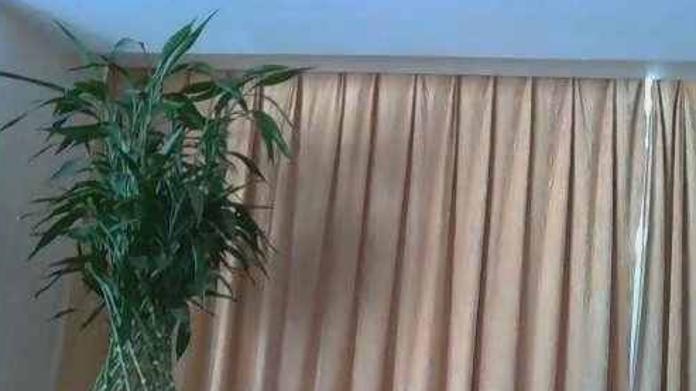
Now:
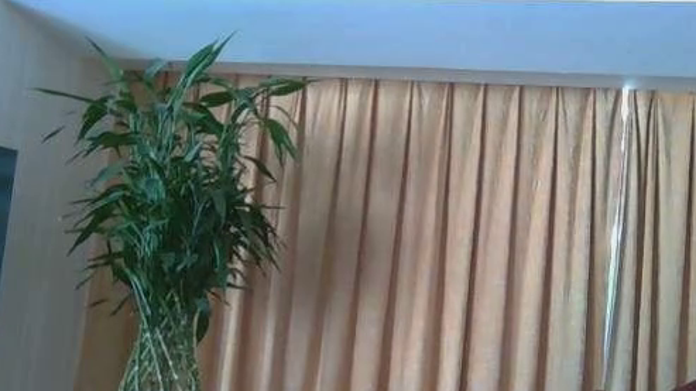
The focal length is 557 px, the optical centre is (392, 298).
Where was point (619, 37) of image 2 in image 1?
[645, 15]
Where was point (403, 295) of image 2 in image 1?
[406, 305]
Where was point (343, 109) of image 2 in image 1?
[342, 105]
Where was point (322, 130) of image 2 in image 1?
[319, 128]
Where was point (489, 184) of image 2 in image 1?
[500, 183]
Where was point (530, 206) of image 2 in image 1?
[545, 207]
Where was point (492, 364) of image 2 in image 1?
[505, 381]
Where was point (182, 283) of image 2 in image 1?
[158, 290]
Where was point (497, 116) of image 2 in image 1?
[508, 111]
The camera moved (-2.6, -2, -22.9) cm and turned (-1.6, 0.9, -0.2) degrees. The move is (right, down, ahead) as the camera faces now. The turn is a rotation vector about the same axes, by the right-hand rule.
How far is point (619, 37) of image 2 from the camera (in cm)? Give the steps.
Same point in image 1: (645, 15)
Lens distortion: small
With the camera's turn undone = (645, 15) rotated by (1.6, -0.9, 0.2) degrees = (639, -2)
Parallax in y = -2 - 37 = -39 px
Pixels from centre = -2 - 298 = -300 px
Depth = (focal length * move down - pixels from centre * move ahead) / parallax = (557 * (-2) - (-300) * (-22.9)) / (-39) = (-1114 - 6870) / (-39) = -7984 / (-39) = 204.7 cm
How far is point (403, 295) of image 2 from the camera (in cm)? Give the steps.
Same point in image 1: (406, 305)
Lens distortion: small
With the camera's turn undone = (406, 305) rotated by (1.6, -0.9, 0.2) degrees = (397, 289)
Parallax in x = 397 - 403 = -6 px, too small to triangulate
Depth ~ 263.7 cm
